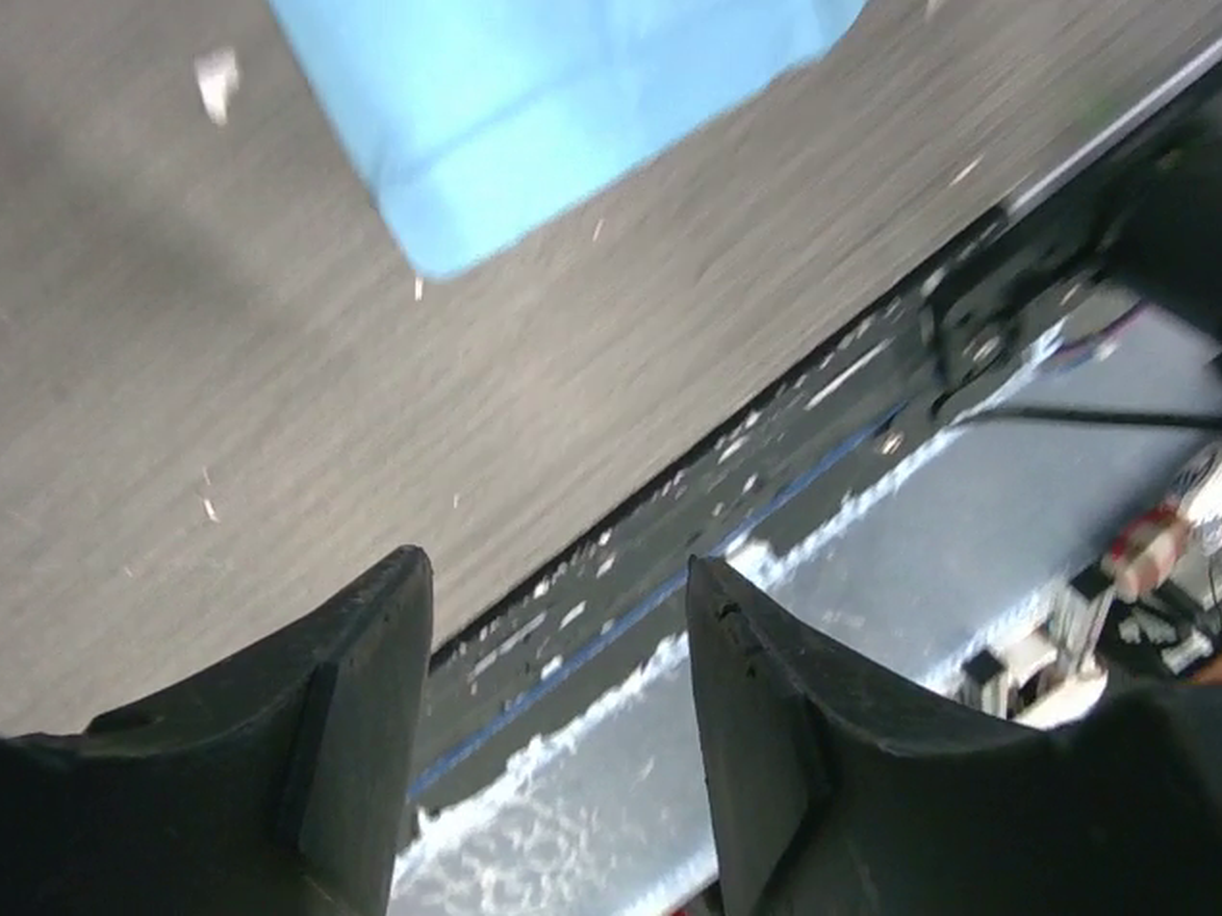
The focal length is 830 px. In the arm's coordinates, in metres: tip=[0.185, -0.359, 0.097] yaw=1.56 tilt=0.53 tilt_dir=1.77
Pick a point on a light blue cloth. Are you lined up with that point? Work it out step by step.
Light blue cloth: pixel (505, 97)
Where the gripper would land: (387, 323)
Error right in the picture ≈ 0.033 m
Error up in the picture ≈ 0.048 m
Picture right, in the arm's axes = (cos(yaw), sin(yaw)) = (cos(1.56), sin(1.56)) = (0.011, 1.000)
Picture up, in the arm's axes = (-sin(yaw), cos(yaw)) = (-1.000, 0.011)
Move = error right × picture right + error up × picture up = 0.033 × (0.011, 1.000) + 0.048 × (-1.000, 0.011) = (-0.048, 0.034) m
Target = tip + move = (0.185, -0.359) + (-0.048, 0.034) = (0.137, -0.325) m
Length of the move = √((-0.048)² + 0.034²) = 0.059 m
Lined up (within 0.02 m)? 0.059 ≥ 0.02, so no
